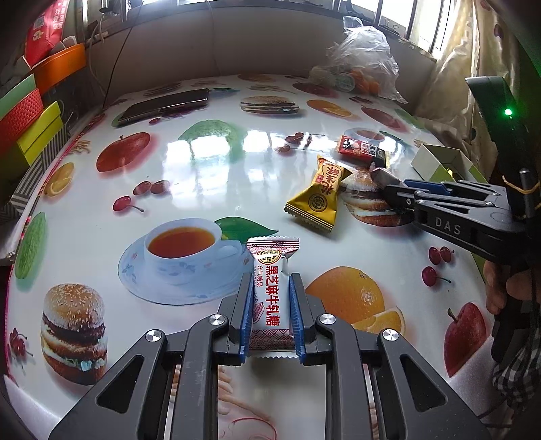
What margin of depth does the phone seen at <162, 107> have over the white nougat candy seen at <271, 291>?
Roughly 158 mm.
Please tell me the depth of the table seen at <203, 162> as seen from the camera.
Roughly 193 mm.
Of the point at <316, 275> and the point at <259, 403>, which has the smaller depth?
The point at <259, 403>.
Determine whether the point at <201, 174> or the point at <217, 118> is closer to the camera.
The point at <201, 174>.
Could you estimate how far the point at <279, 378> is from the camera?
Roughly 97 mm.
